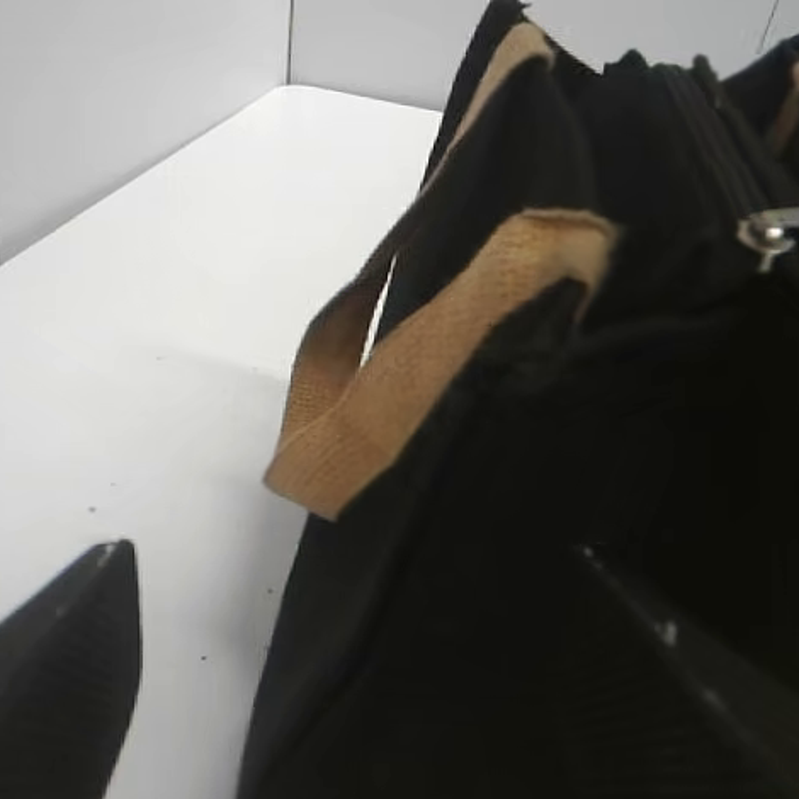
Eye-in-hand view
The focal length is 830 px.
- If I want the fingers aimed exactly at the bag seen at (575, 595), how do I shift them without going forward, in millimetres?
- Right: 29mm, up: 10mm.
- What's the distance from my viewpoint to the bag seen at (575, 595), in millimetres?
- Around 107mm.
